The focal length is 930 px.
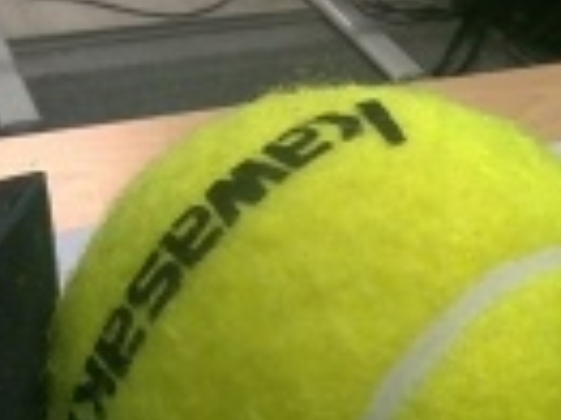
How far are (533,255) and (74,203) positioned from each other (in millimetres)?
378

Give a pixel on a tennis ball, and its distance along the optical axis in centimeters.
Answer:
[361, 396], 6.4 centimeters

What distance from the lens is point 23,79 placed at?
177.9 cm

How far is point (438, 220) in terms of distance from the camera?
7.0cm

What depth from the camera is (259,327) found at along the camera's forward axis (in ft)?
0.22

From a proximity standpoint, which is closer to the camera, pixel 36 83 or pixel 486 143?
pixel 486 143

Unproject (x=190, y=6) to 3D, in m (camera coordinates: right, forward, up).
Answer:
(-0.198, 2.127, 0.443)

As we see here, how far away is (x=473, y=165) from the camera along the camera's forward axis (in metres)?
0.07

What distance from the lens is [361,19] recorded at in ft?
7.00

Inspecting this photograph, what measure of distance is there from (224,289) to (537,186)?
0.03m

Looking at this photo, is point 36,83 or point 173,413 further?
point 36,83

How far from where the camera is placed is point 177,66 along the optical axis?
1.92m

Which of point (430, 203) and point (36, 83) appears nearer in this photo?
point (430, 203)

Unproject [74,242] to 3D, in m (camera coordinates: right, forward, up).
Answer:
(-0.082, 0.374, -0.014)

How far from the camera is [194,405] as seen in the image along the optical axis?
6.7 cm

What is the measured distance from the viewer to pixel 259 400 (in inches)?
2.59

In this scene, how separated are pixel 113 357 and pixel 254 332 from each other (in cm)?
1.3

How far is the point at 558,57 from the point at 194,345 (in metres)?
1.89
